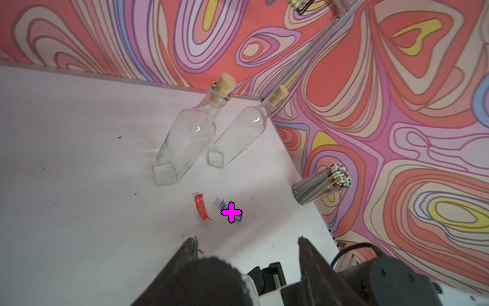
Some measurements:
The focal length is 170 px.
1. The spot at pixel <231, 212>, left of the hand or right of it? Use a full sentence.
The side of the gripper that the spot at pixel <231, 212> is on is the left.
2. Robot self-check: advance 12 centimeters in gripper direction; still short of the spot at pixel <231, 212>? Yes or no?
yes
